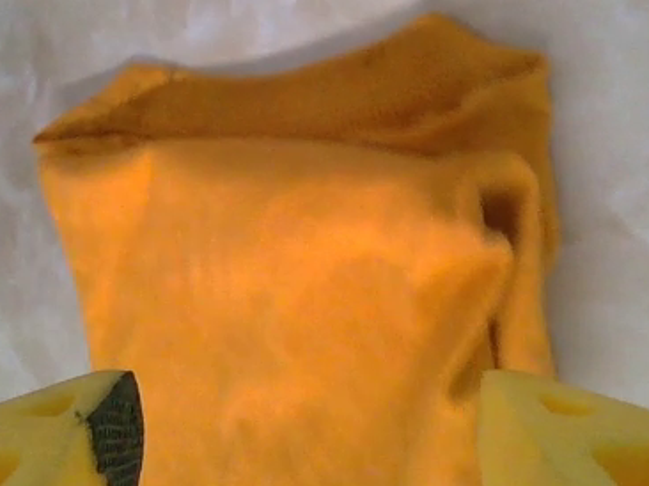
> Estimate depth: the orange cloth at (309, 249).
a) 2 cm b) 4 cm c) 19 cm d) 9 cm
c)
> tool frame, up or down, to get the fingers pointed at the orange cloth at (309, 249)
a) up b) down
b)
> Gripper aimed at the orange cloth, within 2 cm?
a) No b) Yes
a)
